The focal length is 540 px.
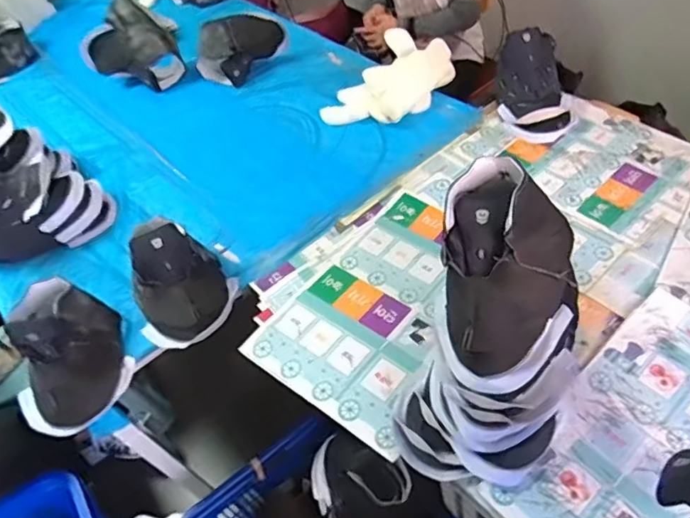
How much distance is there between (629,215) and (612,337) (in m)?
0.351

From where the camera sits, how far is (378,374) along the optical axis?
1.006 meters

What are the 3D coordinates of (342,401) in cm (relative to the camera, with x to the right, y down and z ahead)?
(0.0, 25.6, 97.7)

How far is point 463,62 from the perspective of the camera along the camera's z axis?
2.018 m

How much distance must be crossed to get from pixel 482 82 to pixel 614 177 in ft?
2.980

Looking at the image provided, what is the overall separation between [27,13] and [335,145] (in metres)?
1.577

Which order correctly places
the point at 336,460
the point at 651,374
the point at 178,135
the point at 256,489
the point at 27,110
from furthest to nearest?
the point at 27,110, the point at 178,135, the point at 256,489, the point at 336,460, the point at 651,374

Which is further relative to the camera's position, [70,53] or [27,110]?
[70,53]

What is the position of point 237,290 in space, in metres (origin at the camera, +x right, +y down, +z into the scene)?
(-0.226, 0.069, 1.215)

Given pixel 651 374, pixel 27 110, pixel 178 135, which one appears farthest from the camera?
pixel 27 110

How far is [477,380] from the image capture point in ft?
2.354

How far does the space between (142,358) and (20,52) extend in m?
1.527

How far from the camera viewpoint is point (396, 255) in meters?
1.189

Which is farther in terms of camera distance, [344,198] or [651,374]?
[344,198]

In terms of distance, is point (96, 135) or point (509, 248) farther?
point (96, 135)

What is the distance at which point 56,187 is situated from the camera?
1.379 metres

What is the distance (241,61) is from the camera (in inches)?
69.88

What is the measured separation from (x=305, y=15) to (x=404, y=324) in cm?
185.4

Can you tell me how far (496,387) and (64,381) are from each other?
0.860 meters

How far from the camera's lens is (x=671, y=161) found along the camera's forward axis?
1250mm

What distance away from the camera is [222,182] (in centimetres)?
147.1

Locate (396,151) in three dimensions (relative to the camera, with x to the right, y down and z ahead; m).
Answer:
(0.145, -0.290, 1.447)

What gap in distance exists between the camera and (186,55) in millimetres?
1896
